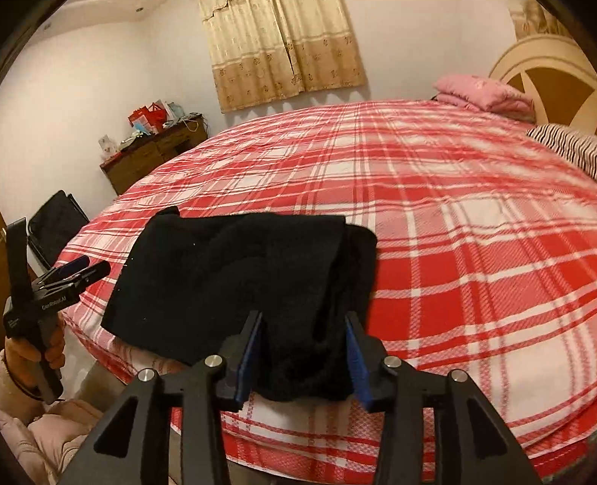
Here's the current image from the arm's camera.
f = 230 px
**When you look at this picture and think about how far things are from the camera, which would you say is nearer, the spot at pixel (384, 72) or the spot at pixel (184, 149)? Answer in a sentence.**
Of the spot at pixel (184, 149) and the spot at pixel (384, 72), the one nearer the lens is the spot at pixel (384, 72).

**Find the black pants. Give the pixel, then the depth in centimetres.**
(238, 283), 15.9cm

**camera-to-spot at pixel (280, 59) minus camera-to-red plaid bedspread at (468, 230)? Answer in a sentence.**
The depth gap between the red plaid bedspread at (468, 230) and the farther spot at pixel (280, 59) is 154.5cm.

